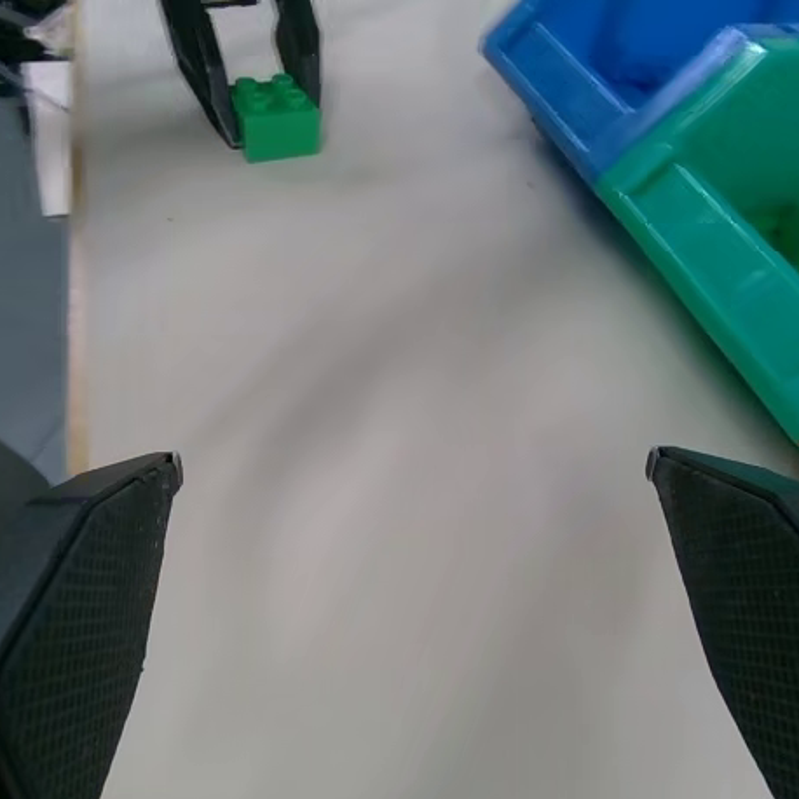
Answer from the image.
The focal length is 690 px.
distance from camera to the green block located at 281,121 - 11 inches
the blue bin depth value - 12 inches
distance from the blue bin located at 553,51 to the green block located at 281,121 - 5 inches
